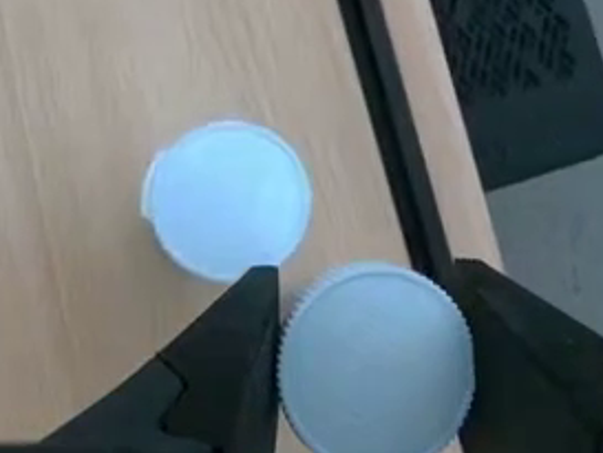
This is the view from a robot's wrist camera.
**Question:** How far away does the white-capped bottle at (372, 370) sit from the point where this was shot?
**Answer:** 3.6in

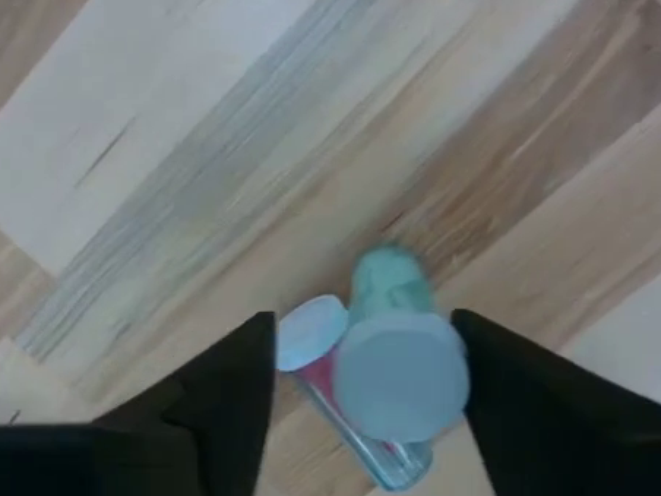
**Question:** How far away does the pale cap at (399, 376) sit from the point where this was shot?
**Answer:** 3.6in

